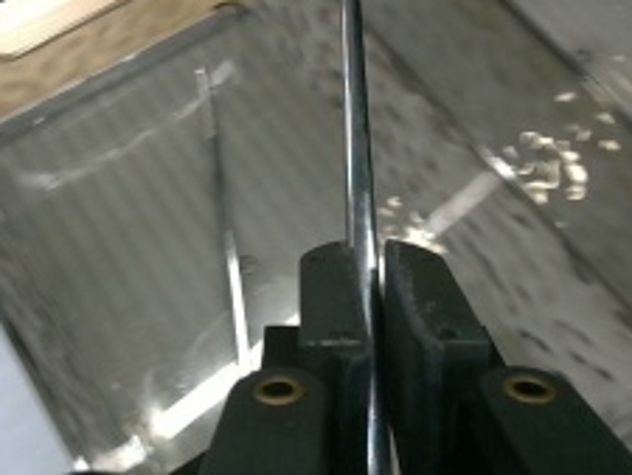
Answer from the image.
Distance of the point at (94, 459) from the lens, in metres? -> 0.18 metres
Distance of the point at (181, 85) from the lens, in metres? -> 0.30 metres
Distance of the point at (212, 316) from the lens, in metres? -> 0.25 metres
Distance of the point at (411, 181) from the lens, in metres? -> 0.26 metres
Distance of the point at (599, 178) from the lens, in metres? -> 0.23 metres
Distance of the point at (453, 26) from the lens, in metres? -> 0.26 metres
